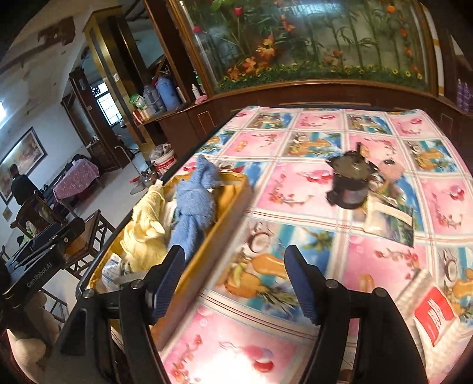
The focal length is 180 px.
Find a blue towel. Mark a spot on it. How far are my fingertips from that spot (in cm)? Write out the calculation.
Where the fingertips would meet: pixel (235, 250), depth: about 12.9 cm
Blue towel: pixel (196, 204), depth: about 22.9 cm
Ahead = object depth - fingertip depth = 22.9 - 12.9 = 10.0 cm
Right of the fingertips: about -5.0 cm
Down from the fingertips: about -3.1 cm
Straight-line distance = sqrt(ahead^2 + right^2 + down^2) = sqrt(10.0^2 + (-5.0)^2 + (-3.1)^2) = 11.6 cm
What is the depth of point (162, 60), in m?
1.391
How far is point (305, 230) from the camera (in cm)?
22.6
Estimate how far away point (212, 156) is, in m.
0.449
